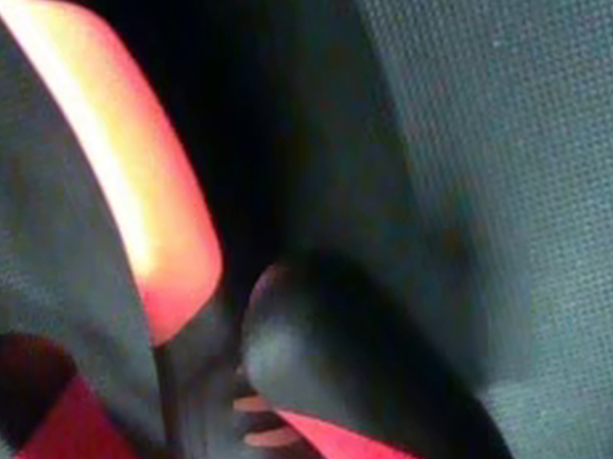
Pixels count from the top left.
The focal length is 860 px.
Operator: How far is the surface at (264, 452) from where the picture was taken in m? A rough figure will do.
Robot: Approximately 0.10 meters.
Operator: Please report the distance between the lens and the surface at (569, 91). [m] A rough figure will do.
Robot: Its depth is about 0.09 meters.
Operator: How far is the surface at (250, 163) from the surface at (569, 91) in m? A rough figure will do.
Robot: The distance is about 0.04 meters.
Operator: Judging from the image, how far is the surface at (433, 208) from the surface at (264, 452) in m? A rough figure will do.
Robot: Roughly 0.03 meters in a straight line.
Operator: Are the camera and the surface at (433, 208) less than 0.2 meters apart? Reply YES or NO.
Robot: YES
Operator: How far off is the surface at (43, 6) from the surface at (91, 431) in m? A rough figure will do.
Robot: Approximately 0.04 meters.
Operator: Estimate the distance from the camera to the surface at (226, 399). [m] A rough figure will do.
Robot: Depth: 0.10 meters.
